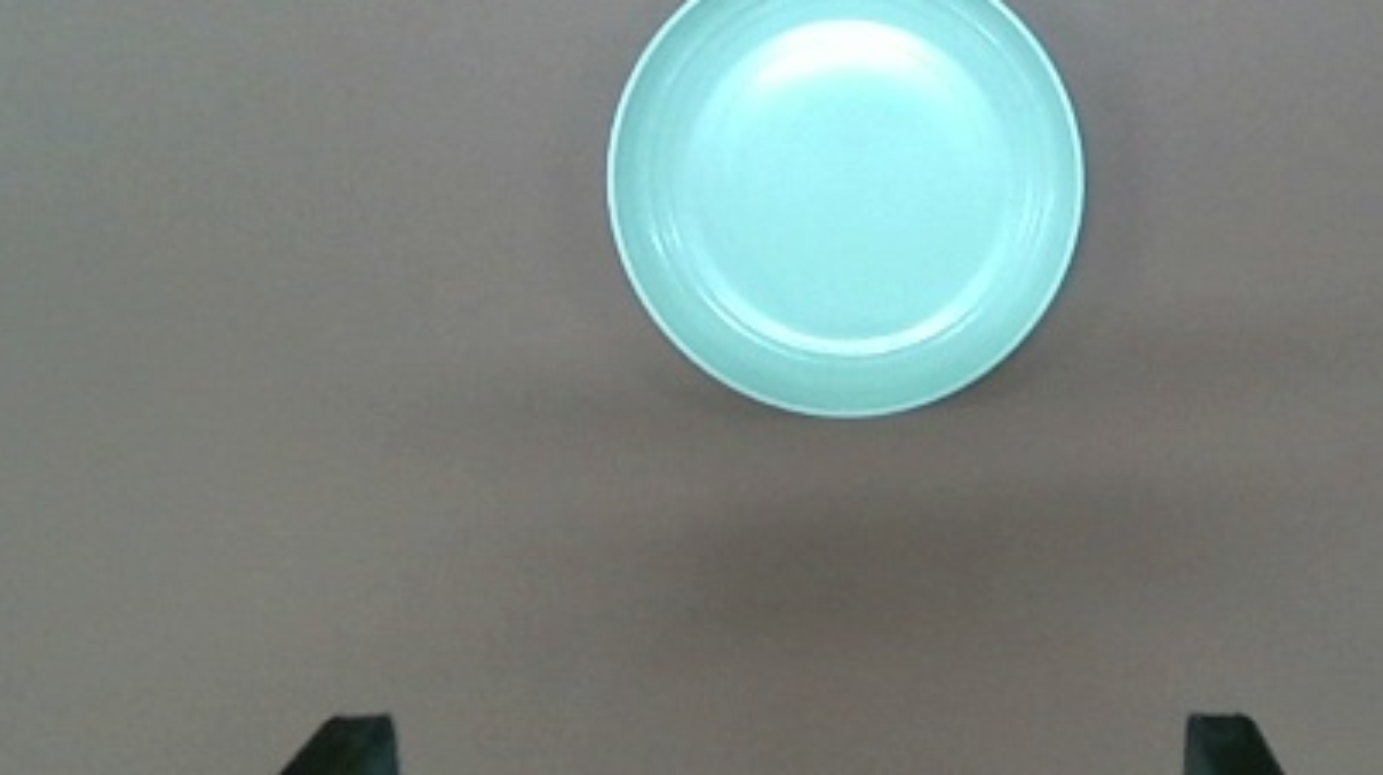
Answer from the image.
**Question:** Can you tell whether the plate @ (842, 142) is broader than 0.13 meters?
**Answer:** Yep

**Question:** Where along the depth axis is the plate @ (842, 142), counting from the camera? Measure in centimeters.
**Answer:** 57.3 centimeters

